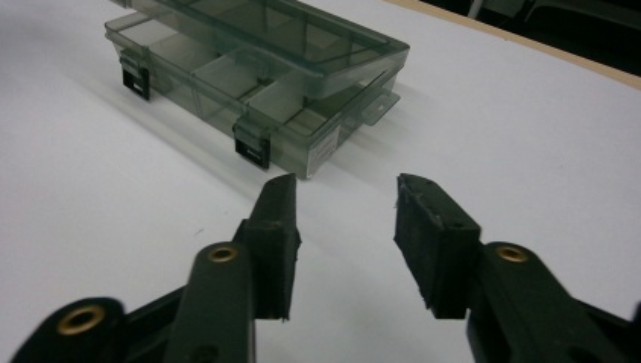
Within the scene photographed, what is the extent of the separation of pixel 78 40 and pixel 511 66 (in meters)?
0.428

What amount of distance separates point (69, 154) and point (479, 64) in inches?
14.47

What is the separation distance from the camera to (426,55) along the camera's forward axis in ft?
1.124

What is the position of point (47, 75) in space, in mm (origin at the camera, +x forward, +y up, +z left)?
(270, 88, 225)

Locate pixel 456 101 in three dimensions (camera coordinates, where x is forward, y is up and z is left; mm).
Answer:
(296, 72, -122)

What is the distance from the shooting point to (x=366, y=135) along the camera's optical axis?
0.842 feet

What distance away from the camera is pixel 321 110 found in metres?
0.262

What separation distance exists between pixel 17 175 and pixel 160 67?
0.364 ft

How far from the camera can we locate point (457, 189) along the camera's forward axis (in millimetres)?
230

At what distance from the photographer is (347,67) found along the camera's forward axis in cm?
20.4

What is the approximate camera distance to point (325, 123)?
20.0 centimetres

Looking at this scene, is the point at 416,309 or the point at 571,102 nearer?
the point at 416,309

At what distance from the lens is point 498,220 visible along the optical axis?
216 mm

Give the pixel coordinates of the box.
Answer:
(258,76)

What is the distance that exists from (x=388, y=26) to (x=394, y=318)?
12.89 inches

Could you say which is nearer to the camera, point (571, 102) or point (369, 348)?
point (369, 348)

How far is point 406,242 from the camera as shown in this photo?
0.303ft

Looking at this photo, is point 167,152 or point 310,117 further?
point 310,117
